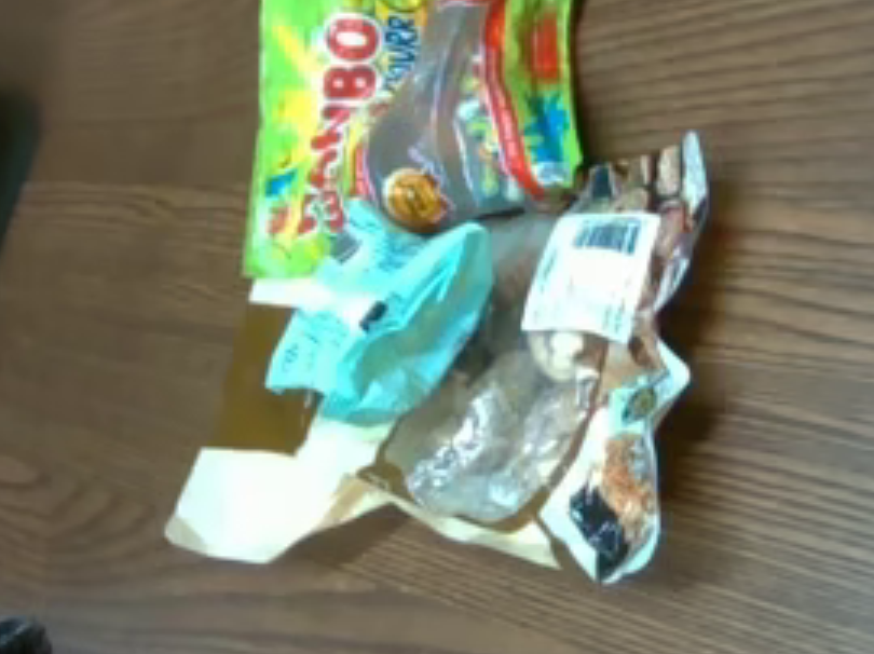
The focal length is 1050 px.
### Compared to 1.8 centimetres, is the white barcode label at (587, 286) wider? Yes or no?
yes

### Say the depth of the white barcode label at (587, 286). Give it in cm.
I'd estimate 35.4 centimetres.

### How far into the scene is the teal packet at (364, 351), counting from the camera (cm)?
31.4 centimetres from the camera.

